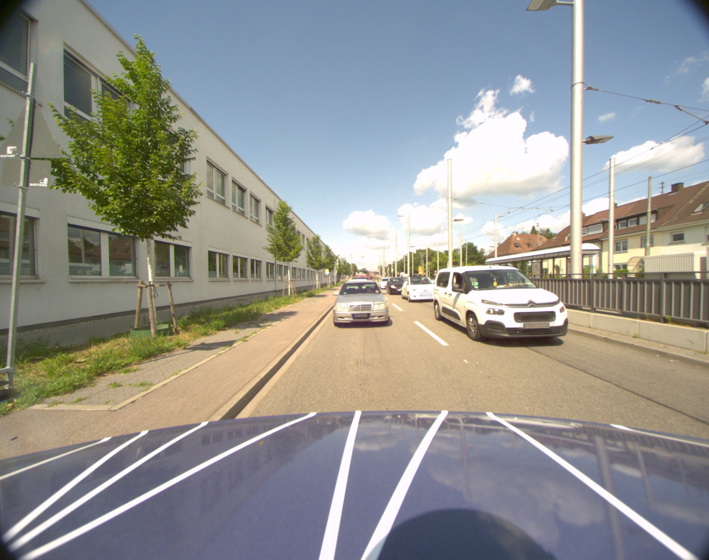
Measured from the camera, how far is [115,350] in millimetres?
5274

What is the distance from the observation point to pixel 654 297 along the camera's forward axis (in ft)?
15.7

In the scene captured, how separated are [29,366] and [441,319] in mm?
8928

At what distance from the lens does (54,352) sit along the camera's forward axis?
201 inches

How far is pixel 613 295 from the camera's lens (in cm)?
562

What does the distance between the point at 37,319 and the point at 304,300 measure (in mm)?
11534

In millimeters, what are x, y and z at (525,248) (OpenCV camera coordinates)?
(36658, -6590, 54063)

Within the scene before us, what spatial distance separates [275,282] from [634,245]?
40.5 metres

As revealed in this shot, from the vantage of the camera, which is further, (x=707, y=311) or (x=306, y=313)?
(x=306, y=313)

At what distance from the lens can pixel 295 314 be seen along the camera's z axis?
10817 millimetres

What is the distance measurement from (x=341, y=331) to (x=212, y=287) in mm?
10220

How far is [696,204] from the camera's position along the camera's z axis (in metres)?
25.0

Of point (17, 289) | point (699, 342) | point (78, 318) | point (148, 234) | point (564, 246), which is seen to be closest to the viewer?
point (699, 342)

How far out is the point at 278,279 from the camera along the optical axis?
25791 millimetres

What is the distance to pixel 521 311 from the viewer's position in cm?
502

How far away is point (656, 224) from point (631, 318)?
34852 mm

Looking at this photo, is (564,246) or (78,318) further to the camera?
(564,246)

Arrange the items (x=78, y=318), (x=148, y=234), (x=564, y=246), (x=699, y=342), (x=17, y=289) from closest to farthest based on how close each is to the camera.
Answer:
(x=699, y=342) < (x=148, y=234) < (x=17, y=289) < (x=78, y=318) < (x=564, y=246)

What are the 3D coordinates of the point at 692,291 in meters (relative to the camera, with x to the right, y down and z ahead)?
(5.78, 0.19, 4.25)

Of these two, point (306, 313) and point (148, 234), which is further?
point (306, 313)

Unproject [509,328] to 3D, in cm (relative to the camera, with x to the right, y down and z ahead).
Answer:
(306, 96, 495)

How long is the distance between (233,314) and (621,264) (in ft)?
140

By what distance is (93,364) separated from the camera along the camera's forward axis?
4.52m
